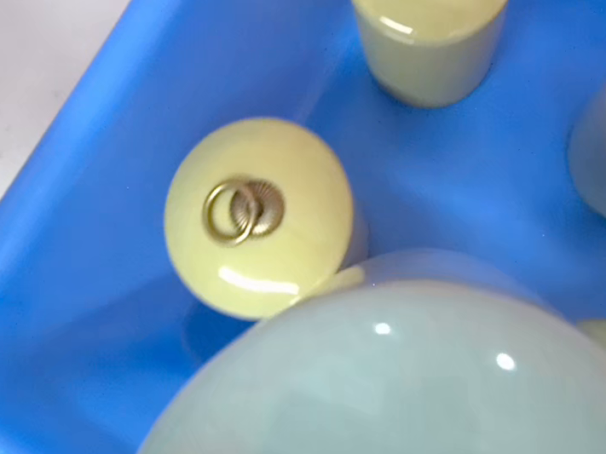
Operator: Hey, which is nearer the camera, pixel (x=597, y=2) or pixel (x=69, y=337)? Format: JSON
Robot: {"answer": "pixel (x=69, y=337)"}
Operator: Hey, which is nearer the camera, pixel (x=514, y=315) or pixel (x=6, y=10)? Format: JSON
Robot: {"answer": "pixel (x=514, y=315)"}
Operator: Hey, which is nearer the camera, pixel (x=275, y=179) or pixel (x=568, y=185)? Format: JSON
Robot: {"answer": "pixel (x=275, y=179)"}
